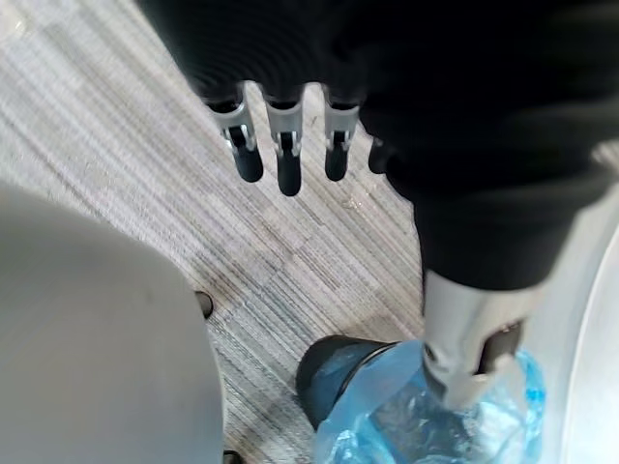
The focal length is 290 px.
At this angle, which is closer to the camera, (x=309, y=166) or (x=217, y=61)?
(x=217, y=61)

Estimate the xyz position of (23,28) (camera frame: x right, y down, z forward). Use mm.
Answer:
(-539, -390, 518)

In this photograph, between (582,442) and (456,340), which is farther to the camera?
(582,442)

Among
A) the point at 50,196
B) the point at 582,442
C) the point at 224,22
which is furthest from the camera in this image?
the point at 50,196

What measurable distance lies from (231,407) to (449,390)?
1.841ft

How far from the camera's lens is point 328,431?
1.059ft

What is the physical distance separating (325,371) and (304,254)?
239 millimetres

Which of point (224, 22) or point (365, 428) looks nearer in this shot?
point (224, 22)

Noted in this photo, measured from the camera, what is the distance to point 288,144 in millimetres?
143

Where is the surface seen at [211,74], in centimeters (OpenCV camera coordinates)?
(-2.7, -4.2, 7.4)

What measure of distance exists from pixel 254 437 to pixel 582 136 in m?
0.635

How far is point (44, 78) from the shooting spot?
0.518 metres

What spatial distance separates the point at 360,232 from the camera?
0.680 m

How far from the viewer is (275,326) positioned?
1.902 feet

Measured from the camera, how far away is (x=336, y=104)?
120 mm

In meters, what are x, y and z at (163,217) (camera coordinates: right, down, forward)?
(-0.288, -0.044, 0.548)

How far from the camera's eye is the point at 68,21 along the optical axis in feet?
1.793

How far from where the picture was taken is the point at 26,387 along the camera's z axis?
12.0cm

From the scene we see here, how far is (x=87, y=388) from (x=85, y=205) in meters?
0.488

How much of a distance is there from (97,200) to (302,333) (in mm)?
449

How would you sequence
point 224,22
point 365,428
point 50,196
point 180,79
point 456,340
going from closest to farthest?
1. point 224,22
2. point 456,340
3. point 365,428
4. point 50,196
5. point 180,79

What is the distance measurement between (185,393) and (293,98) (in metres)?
0.214

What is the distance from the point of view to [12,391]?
0.380ft
